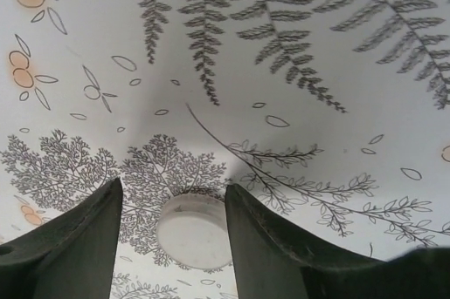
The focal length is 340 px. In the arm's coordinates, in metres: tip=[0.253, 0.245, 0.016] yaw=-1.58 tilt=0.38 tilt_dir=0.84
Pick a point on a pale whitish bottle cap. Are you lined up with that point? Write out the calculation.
Pale whitish bottle cap: pixel (194, 231)
Where the gripper would land: (177, 179)
Error right in the picture ~ 0.010 m
Error up in the picture ~ -0.021 m
Picture right, in the arm's axes = (cos(yaw), sin(yaw)) = (cos(-1.58), sin(-1.58)) = (-0.009, -1.000)
Picture up, in the arm's axes = (-sin(yaw), cos(yaw)) = (1.000, -0.009)
Move = error right * picture right + error up * picture up = 0.010 * (-0.009, -1.000) + (-0.021) * (1.000, -0.009) = (-0.021, -0.010) m
Target = tip + move = (0.253, 0.245) + (-0.021, -0.010) = (0.232, 0.235) m
Length of the move = sqrt((-0.021)**2 + (-0.010)**2) = 0.023 m
Lined up (within 0.02 m)? 0.023 >= 0.02, so no
